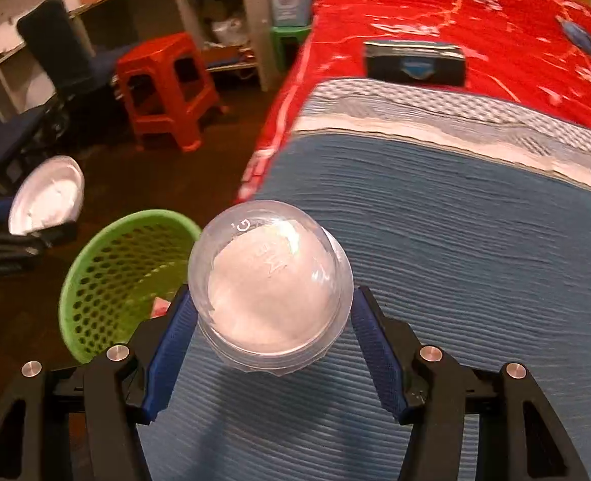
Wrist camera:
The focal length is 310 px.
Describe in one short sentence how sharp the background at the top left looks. The top-left background is dim and somewhat blurry.
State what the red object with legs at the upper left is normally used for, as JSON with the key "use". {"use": "sitting on"}
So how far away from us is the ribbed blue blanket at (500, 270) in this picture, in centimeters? Around 21.9 cm
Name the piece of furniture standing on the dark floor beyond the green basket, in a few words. a red plastic stool
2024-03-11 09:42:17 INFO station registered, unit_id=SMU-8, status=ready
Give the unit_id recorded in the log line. SMU-8
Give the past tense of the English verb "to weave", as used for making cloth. wove
